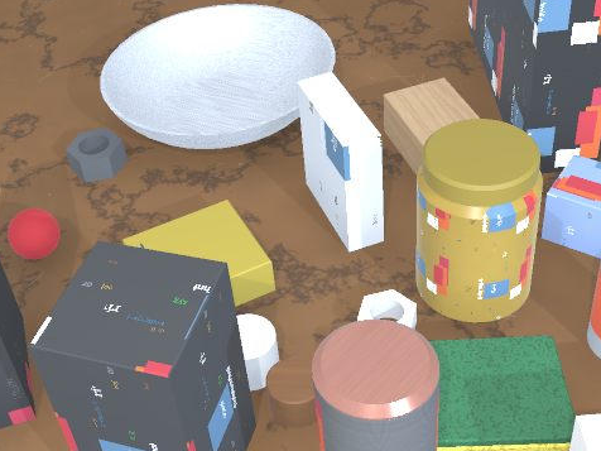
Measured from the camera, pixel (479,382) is 20.0 inches away.
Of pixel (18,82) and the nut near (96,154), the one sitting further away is pixel (18,82).
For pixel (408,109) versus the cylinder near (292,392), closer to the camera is the cylinder near (292,392).
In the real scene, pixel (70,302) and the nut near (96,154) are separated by 11.3 inches, point to point.
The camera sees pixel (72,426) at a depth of 17.8 inches.
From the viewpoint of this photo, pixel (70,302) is 17.1 inches away.
